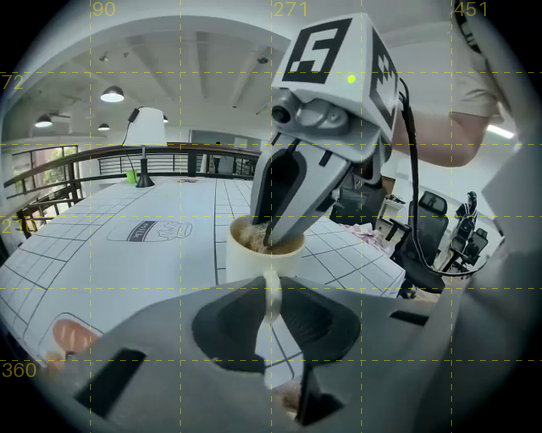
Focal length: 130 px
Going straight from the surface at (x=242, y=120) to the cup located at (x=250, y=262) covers six hundred twenty-four centimetres.
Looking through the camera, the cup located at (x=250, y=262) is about eleven centimetres away.
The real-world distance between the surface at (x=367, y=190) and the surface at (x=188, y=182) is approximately one hundred forty-eight centimetres.
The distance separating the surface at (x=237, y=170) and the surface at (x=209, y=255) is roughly five hundred seventy-five centimetres.
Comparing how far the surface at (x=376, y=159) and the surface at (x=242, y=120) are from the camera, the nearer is the surface at (x=376, y=159).
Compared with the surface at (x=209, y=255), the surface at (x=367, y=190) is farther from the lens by eighty-seven centimetres.
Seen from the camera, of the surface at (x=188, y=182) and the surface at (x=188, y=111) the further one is the surface at (x=188, y=111).
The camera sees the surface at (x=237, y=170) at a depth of five hundred forty-one centimetres.
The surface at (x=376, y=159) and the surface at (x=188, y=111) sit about six hundred thirty centimetres from each other.
